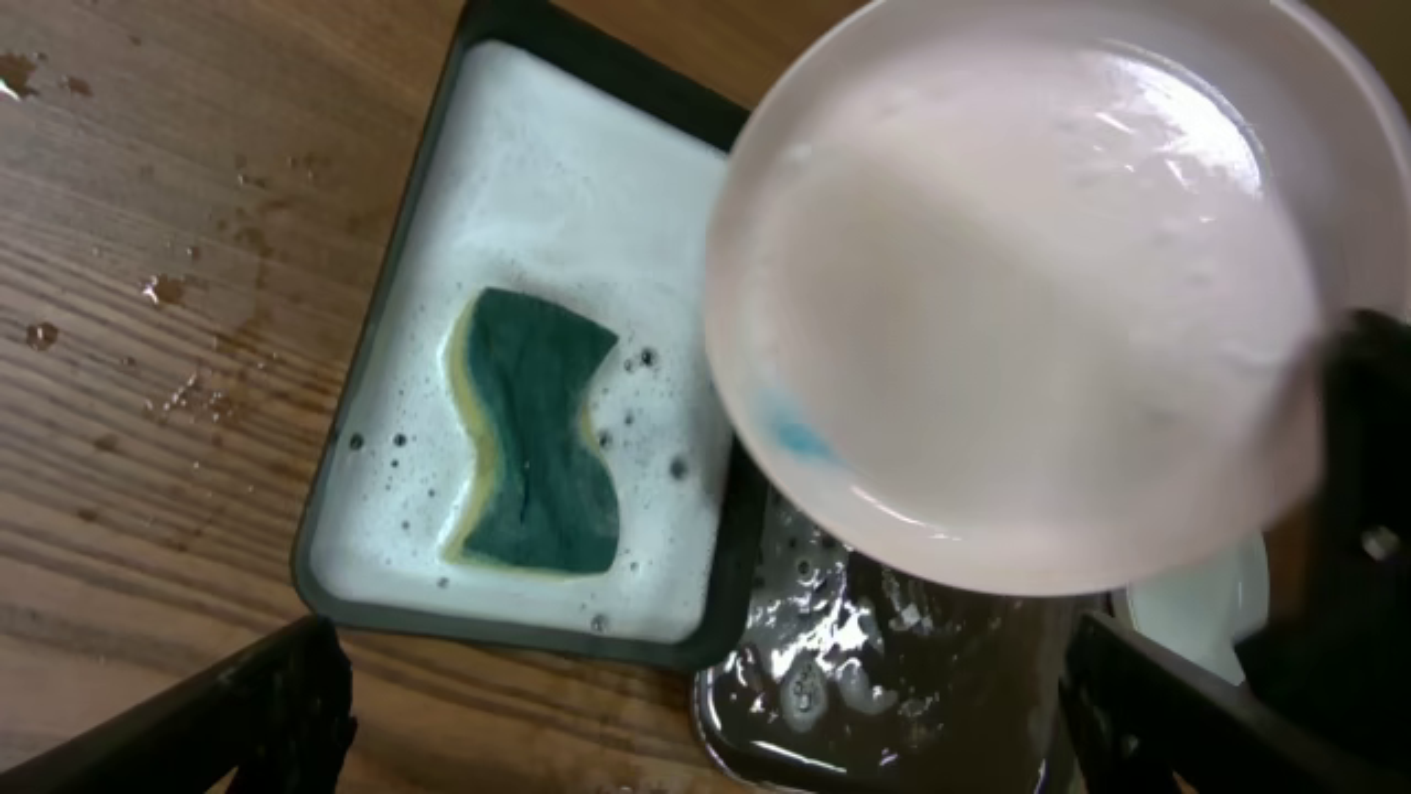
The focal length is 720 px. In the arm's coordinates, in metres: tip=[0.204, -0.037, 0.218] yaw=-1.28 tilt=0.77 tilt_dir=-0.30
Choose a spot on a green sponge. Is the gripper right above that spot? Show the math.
Green sponge: at (525, 349)
Going straight down, the gripper lands at: (435, 557)
Gap right in the picture ~ 0.026 m
Gap up in the picture ~ 0.085 m
Picture right, in the arm's axes = (cos(yaw), sin(yaw)) = (cos(-1.28), sin(-1.28)) = (0.287, -0.958)
Picture up, in the arm's axes = (-sin(yaw), cos(yaw)) = (0.958, 0.287)
Move = gap right * picture right + gap up * picture up = 0.026 * (0.287, -0.958) + 0.085 * (0.958, 0.287) = (0.089, -0.001) m
Target = tip + move = (0.204, -0.037) + (0.089, -0.001) = (0.293, -0.038) m
Length of the move = sqrt(0.089**2 + (-0.001)**2) = 0.089 m
Lined up (within 0.02 m)? 0.089 >= 0.02, so no
